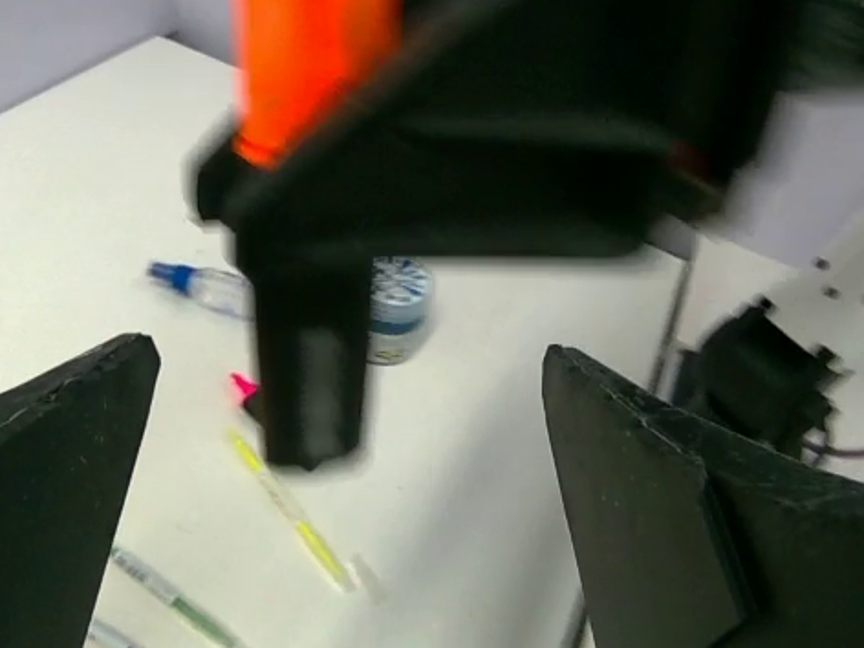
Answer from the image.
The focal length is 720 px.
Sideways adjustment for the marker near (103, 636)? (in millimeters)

left by 150

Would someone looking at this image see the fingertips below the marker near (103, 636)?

no

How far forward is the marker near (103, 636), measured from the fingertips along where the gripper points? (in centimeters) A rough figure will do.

2

